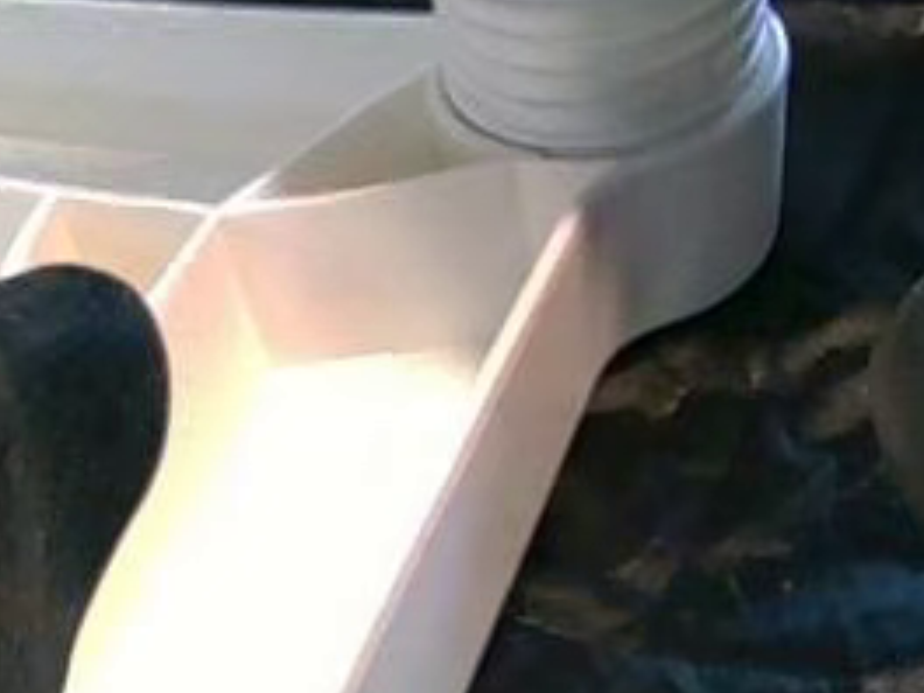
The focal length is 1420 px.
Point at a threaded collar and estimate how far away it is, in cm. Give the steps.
Pixel: (603, 50)
Edges: (435, 72), (776, 12)
Apparent span = √((776 - 435)² + (72 - 12)²) = 346 px
Real span ≈ 4.9 cm
Depth = focal length · real span / apparent span = 1420 · 4.9 / 346 = 20.1 cm
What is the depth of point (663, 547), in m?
0.185
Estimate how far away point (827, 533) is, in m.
0.181
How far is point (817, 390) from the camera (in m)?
0.201
